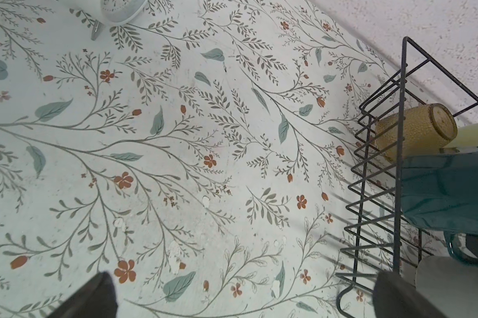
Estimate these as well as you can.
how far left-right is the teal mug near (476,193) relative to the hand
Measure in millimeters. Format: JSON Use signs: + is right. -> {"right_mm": 202}
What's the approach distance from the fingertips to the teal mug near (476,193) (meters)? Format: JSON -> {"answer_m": 0.136}
